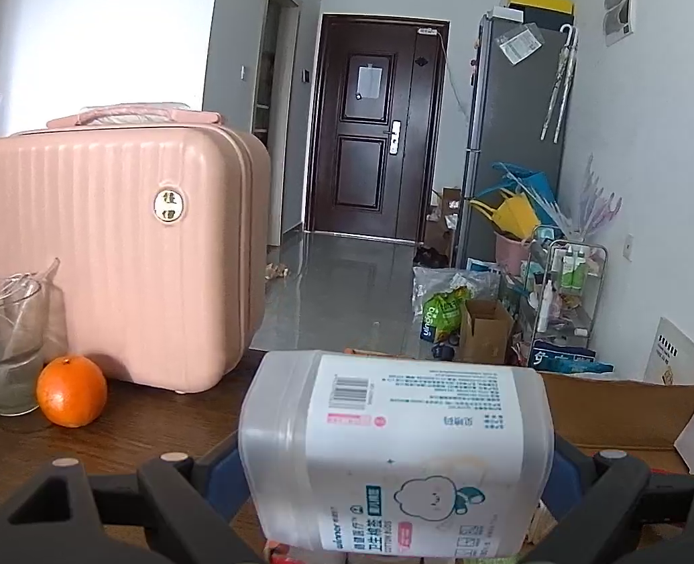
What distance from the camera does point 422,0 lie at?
13.317ft

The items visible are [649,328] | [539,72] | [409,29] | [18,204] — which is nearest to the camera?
[18,204]

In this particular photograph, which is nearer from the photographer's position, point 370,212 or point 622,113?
point 622,113

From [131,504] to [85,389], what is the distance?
12.87 inches

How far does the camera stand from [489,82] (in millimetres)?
2666

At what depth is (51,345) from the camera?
41.0 centimetres

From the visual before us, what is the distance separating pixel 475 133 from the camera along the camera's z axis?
2.78m

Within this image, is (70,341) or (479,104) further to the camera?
(479,104)

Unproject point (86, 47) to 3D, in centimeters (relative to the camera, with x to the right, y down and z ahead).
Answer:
(-159.1, -140.6, 248.5)

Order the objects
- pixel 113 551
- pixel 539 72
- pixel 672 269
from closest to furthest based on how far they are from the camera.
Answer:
pixel 113 551 < pixel 672 269 < pixel 539 72

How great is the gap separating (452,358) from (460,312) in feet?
0.84

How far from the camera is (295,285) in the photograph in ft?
10.88

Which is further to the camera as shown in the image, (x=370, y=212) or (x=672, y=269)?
(x=370, y=212)

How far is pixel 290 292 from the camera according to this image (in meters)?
3.19

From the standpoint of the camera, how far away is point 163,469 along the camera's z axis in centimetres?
9.5

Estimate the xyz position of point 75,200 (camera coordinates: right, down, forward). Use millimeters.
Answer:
(-235, -71, 384)

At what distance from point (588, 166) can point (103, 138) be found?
2323 mm

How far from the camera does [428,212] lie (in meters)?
4.63

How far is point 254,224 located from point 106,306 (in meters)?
0.15

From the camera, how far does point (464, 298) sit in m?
2.51

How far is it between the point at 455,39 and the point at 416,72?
1.589ft

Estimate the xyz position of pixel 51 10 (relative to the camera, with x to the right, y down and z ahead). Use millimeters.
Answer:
(-1927, -1738, 2449)

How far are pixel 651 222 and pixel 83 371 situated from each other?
5.438 ft
